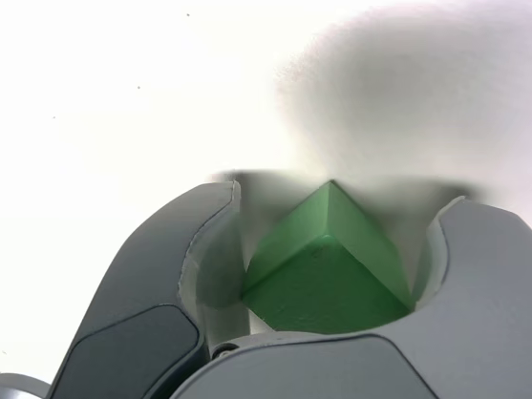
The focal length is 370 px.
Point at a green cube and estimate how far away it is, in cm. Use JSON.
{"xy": [324, 268], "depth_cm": 11.6}
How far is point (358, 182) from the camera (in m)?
0.14
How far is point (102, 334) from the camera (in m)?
0.07
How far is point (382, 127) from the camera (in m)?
0.13
